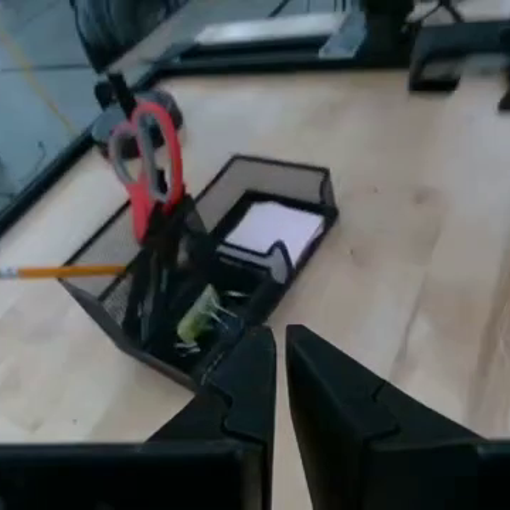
end effector tip to the organizer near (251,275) distance = 268 mm
distance from fingertips to the red-handled scissors = 256 mm
